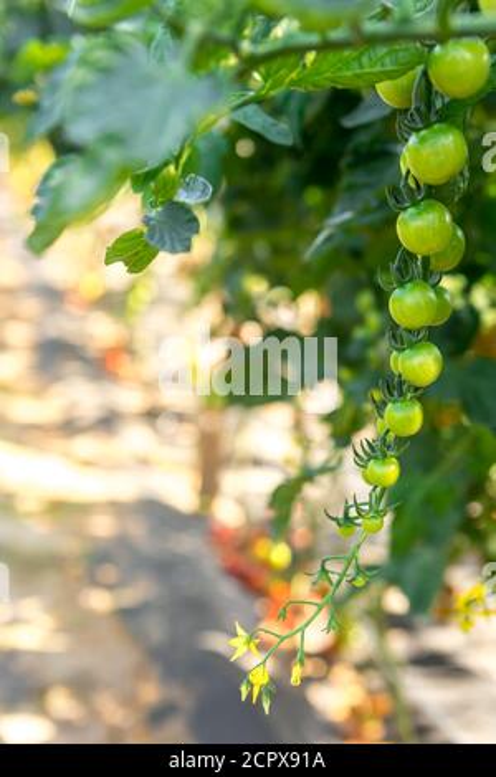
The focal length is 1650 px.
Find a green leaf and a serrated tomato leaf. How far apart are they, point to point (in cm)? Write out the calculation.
Green leaf: pixel (133, 101), depth ≈ 50.1 cm
Serrated tomato leaf: pixel (263, 124), depth ≈ 77.8 cm
Gap across the image ≈ 5.6 cm
Depth gap = 77.8 - 50.1 = 27.7 cm
Straight-line distance = sqrt(gap across the image^2 + depth gap^2) = sqrt(5.6^2 + 27.7^2) = 28.3 cm
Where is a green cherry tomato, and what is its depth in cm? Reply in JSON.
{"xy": [437, 154], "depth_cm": 59.2}
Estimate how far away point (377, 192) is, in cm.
96.8
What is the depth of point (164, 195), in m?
0.668
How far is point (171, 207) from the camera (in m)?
0.689
